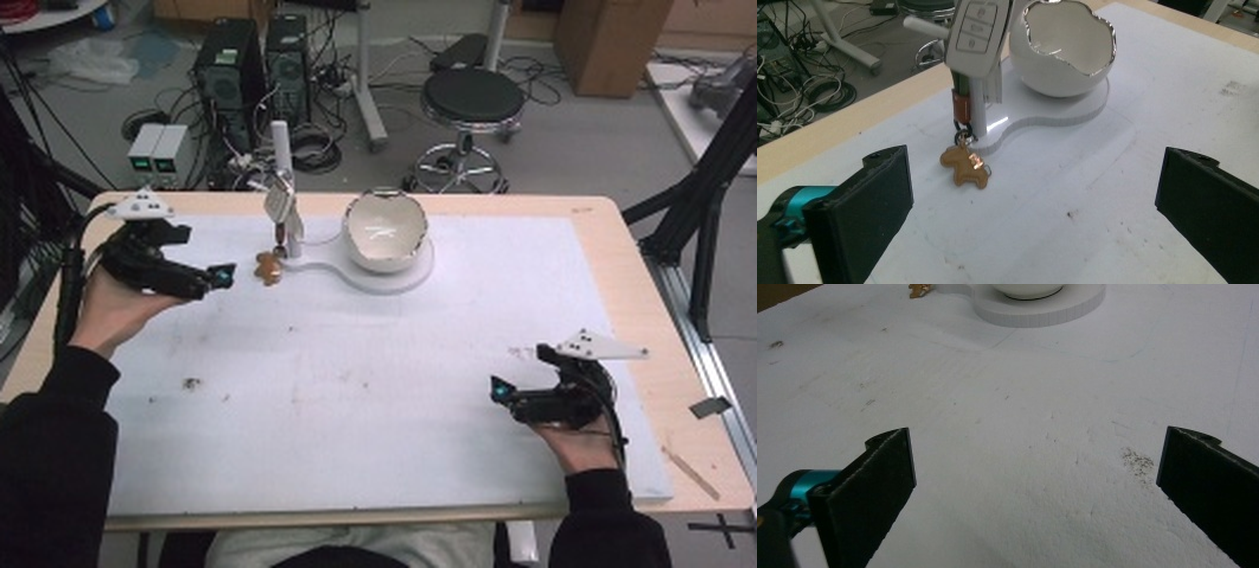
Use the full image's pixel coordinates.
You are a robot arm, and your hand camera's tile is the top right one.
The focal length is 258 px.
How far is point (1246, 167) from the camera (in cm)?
29.9
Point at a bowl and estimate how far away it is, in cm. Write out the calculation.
Position in the image: (1067, 50)
Edges: (1009, 48), (1114, 48)
Size in the image = 1114 - 1009 = 105 px
Actual size ≈ 13.4 cm
Distance from the camera = focal length · actual size / size in the image = 258 · 13.4 / 105 = 32.9 cm
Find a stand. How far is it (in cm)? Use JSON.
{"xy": [1041, 109], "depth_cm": 33.3}
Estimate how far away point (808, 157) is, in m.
0.314
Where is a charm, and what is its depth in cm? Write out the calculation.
Position in the image: (964, 164)
Edges: (951, 147), (980, 189)
Size in the image = √((980 - 951)² + (189 - 147)²) = 51 px
Actual size ≈ 5.5 cm
Distance from the camera = focal length · actual size / size in the image = 258 · 5.5 / 51 = 27.8 cm
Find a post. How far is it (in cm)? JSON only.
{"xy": [976, 116], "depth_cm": 27.9}
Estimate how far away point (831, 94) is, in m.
1.280
